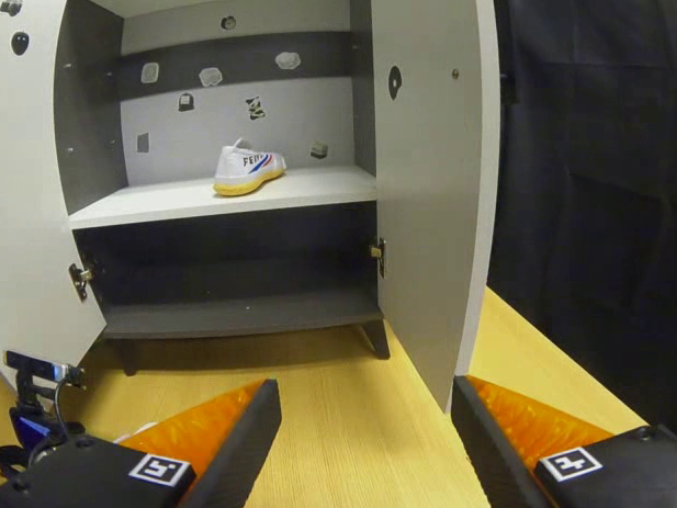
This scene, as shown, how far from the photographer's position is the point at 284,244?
2.498 feet

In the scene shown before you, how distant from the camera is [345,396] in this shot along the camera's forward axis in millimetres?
512

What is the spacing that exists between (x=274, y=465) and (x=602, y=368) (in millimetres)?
1016

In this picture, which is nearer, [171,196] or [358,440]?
[358,440]

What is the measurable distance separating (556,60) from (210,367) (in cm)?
124.2

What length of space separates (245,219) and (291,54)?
40.8 cm

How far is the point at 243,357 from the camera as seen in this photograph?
0.609 m

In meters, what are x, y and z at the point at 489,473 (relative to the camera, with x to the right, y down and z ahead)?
(0.046, 0.082, 0.084)

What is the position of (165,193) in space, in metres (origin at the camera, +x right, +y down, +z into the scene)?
(-0.302, -0.112, 0.546)

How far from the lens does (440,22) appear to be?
0.703 ft

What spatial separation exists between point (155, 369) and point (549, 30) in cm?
140.7

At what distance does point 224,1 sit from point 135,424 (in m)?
0.910

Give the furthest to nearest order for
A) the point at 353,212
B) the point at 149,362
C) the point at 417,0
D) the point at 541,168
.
the point at 541,168 > the point at 353,212 > the point at 149,362 > the point at 417,0

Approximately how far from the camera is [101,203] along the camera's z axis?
509 millimetres

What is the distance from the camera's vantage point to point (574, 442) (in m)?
0.073

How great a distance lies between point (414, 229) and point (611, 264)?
2.644 ft

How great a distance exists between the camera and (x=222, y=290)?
1.974ft

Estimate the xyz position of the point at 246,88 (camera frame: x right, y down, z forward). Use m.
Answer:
(-0.193, -0.376, 0.620)

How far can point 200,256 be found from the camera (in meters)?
0.743

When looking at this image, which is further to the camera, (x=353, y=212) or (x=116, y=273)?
(x=353, y=212)

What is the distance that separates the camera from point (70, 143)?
0.412 metres

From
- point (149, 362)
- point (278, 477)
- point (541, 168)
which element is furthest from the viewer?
point (541, 168)

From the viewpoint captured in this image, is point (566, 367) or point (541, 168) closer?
point (566, 367)
